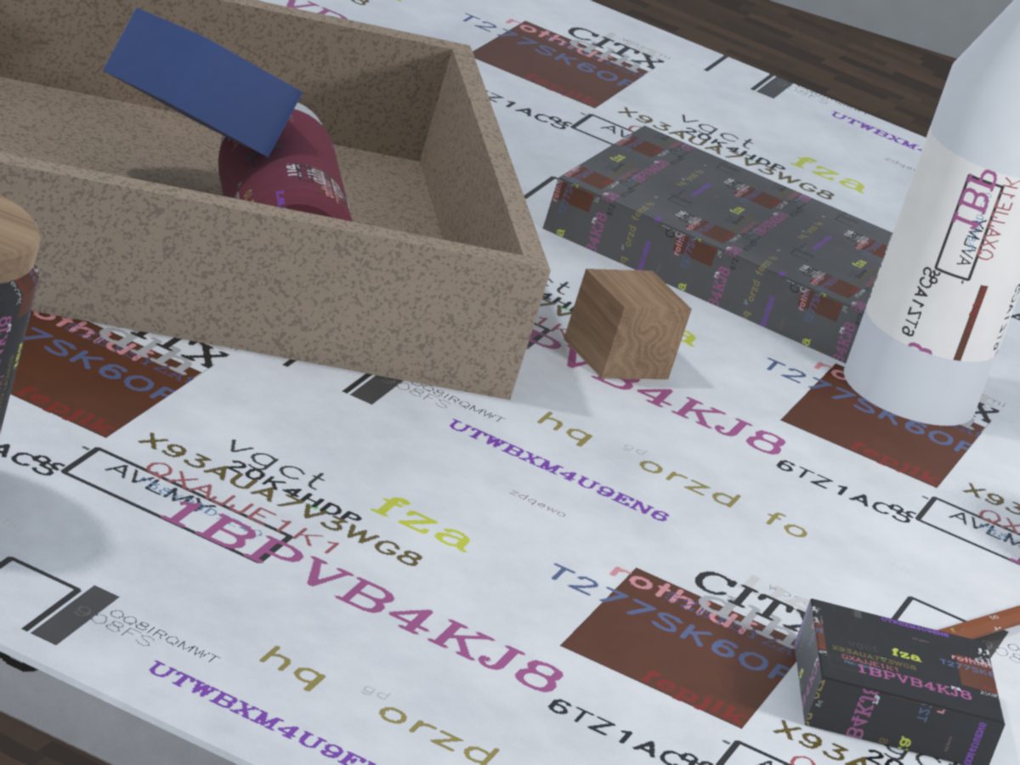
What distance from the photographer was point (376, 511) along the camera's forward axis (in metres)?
1.703

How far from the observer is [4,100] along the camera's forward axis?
79.14 inches

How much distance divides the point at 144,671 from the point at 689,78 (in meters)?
0.952

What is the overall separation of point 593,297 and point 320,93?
0.819 feet

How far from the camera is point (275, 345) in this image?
181.9cm

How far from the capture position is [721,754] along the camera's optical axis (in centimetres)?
158.9

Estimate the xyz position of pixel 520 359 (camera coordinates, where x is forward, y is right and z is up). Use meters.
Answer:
(1.843, 0.005, 0.011)

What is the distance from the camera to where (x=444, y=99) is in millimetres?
2069

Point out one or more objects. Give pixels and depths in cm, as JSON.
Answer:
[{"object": "book", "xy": [724, 237], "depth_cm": 204.6}, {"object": "tray", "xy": [202, 81], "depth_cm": 185.1}]

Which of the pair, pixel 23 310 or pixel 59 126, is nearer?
pixel 23 310

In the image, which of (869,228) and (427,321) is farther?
(869,228)

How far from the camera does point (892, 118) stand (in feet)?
15.321

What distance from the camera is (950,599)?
1.789 m

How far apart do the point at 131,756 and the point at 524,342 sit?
16.55 inches

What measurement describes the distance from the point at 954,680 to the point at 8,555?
1.422ft

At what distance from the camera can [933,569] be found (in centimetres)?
181.5

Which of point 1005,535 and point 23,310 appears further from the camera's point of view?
point 1005,535

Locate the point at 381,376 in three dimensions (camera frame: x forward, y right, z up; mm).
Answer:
(1836, -65, 3)
